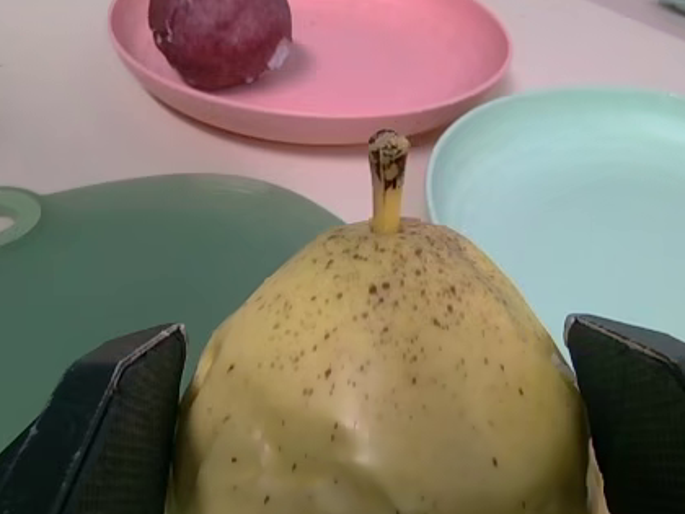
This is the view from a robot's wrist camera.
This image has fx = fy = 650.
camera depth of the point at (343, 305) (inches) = 3.2
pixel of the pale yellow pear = (390, 467)
